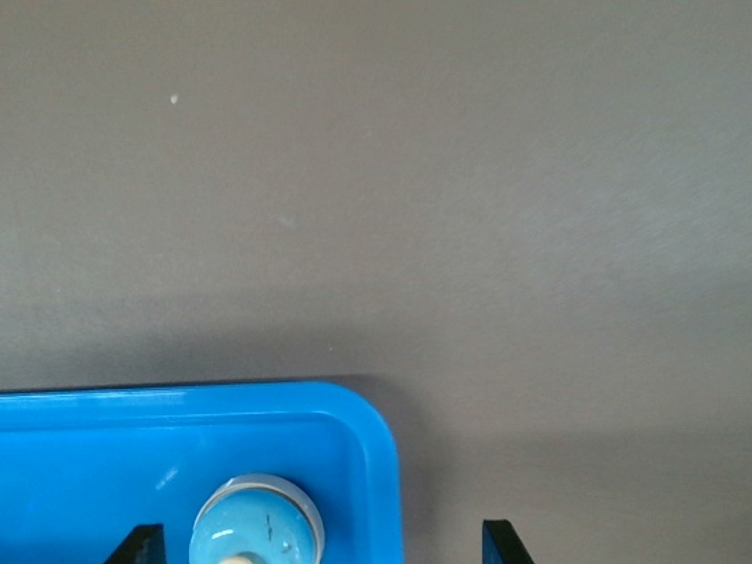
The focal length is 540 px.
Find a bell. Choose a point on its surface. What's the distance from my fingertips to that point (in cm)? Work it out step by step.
Where the fingertips would meet: pixel (323, 531), depth ≈ 16.4 cm
Bell: pixel (259, 545), depth ≈ 23.5 cm
Forward = object depth − fingertip depth = 23.5 − 16.4 = 7.1 cm
Right of the fingertips ≈ -3.3 cm
Down from the fingertips ≈ 3.2 cm
Distance = √(forward² + right² + down²) = √(7.1² + (-3.3)² + 3.2²) = 8.5 cm
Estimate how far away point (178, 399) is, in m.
0.239
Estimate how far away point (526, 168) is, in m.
0.249
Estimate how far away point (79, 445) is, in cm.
27.6
